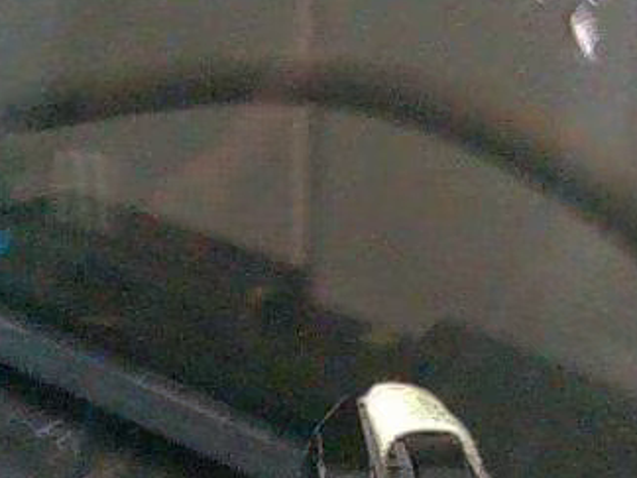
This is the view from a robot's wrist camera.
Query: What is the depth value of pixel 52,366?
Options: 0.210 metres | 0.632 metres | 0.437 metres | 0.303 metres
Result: 0.210 metres
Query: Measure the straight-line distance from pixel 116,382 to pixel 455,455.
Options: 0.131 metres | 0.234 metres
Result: 0.131 metres
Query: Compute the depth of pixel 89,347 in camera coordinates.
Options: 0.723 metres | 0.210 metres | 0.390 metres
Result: 0.210 metres
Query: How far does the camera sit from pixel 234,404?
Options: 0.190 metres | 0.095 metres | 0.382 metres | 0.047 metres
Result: 0.190 metres
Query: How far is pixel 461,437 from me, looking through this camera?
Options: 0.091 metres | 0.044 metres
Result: 0.091 metres
